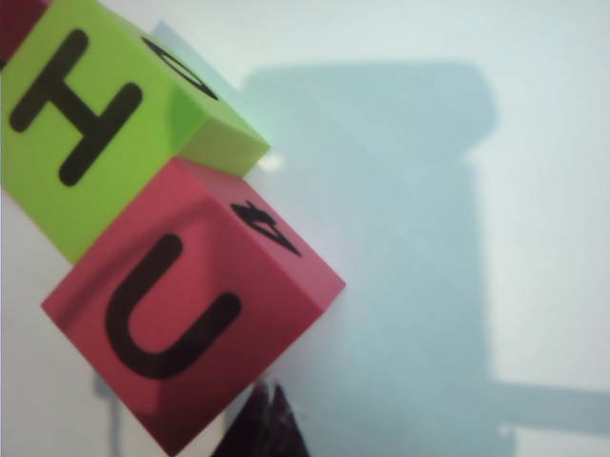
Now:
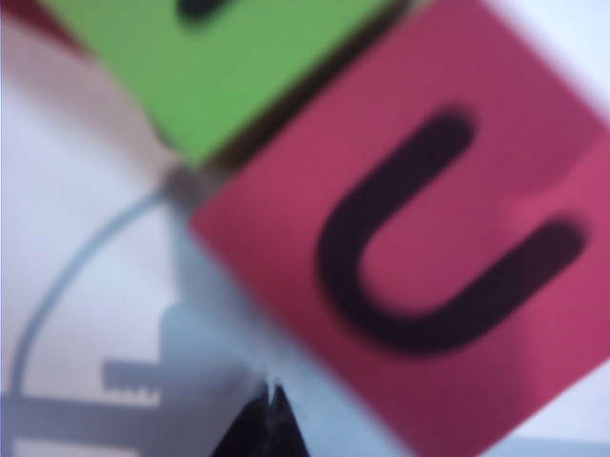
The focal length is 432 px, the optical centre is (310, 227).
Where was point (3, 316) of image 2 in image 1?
out of view
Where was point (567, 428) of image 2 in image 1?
[363, 354]
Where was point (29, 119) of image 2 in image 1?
out of view
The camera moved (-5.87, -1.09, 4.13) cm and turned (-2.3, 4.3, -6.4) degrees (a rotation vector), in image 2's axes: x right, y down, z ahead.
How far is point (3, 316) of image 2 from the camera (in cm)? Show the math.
In image 1: out of view, so can't triangulate
Depth by eye ~ 12.0 cm
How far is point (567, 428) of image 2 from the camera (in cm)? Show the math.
In image 1: (363, 354)
Lens distortion: small
Without the rotation = (363, 354) rotated by (2.3, -4.3, 6.4) degrees = (317, 338)
Disparity in x = 317 - 567 = -250 px
Pixels from centre = 317 - 310 = 7 px
Depth = (focal length * move right - pixels from centre * move ahead) / disparity = (432 * (-5.87) - 7 * 4.13) / (-250) = (-2535.84 - 28.91) / (-250) = -2564.75 / (-250) = 10.3 cm
